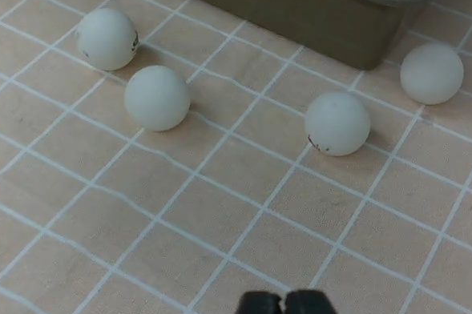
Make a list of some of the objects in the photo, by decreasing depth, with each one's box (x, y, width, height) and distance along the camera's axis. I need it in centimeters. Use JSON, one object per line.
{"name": "white ball", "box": [75, 8, 64, 63], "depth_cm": 46.2}
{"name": "white ball", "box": [401, 42, 63, 63], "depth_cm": 46.0}
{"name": "white ball", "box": [124, 66, 67, 65], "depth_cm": 43.0}
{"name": "white ball", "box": [305, 91, 66, 65], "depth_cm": 42.4}

